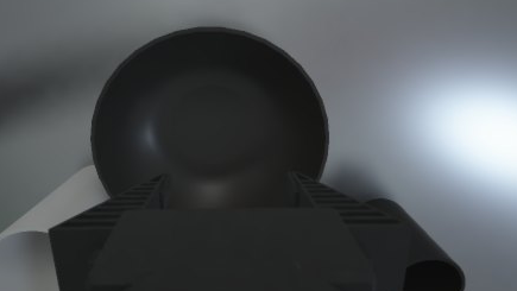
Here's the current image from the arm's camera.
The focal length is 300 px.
To aim the TCP right at the cup at <29, 254>, is that up or down in the image? Answer in JSON.
Answer:
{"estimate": "down"}
how much left or right till im lined up with the bowl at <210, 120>
In inches, please. Answer in JSON. Count right as positive.
Answer:
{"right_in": -0.6}
What's the approach distance from the fingertips to the bowl? In inches, please. Answer in JSON.
Answer:
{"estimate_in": 4.9}
State the gripper-frame displacement from the fingertips to the point at <484, 74>. In inches, please. Answer in JSON. Use signs: + is right and down and forward.
Answer:
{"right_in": 9.4, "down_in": -1.4, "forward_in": 5.3}
How far are the tips of the gripper jaws from the point at <499, 88>? In inches, please. Answer in JSON.
Answer:
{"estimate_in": 11.5}
What is the two-direction offset between the gripper axis and the point at <101, 113>? In inches, please. Answer in JSON. Positive means right and down.
Answer:
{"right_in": -3.8, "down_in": -0.6}
The mug at <427, 277> within 5.2 inches of the fingers' ends? Answer in JSON.
Answer:
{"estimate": false}
